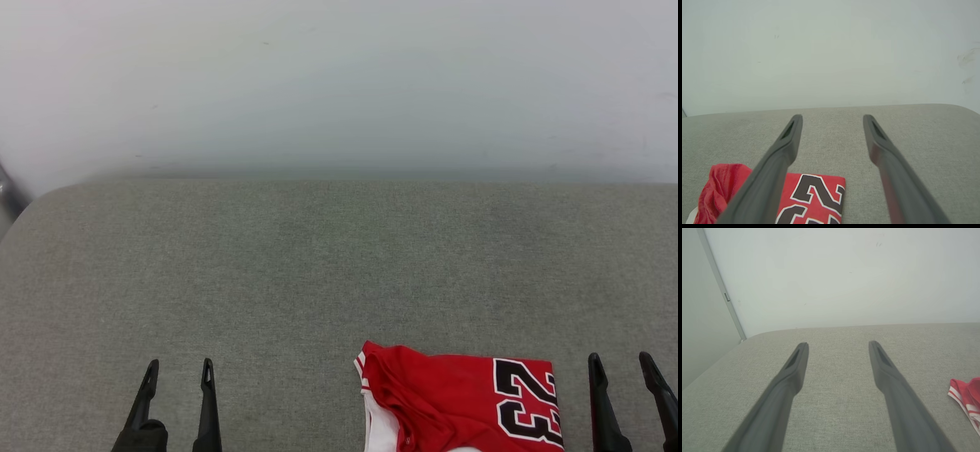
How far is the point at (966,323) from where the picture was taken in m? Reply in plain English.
The point at (966,323) sits 0.439 m from the camera.
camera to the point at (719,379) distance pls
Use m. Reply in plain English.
The z-distance from the camera to the point at (719,379) is 0.352 m.
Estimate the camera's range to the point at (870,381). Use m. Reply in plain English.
Seen from the camera, the point at (870,381) lies at a depth of 0.275 m.
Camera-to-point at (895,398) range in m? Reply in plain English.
Along the camera's viewing axis, the point at (895,398) is 0.065 m out.
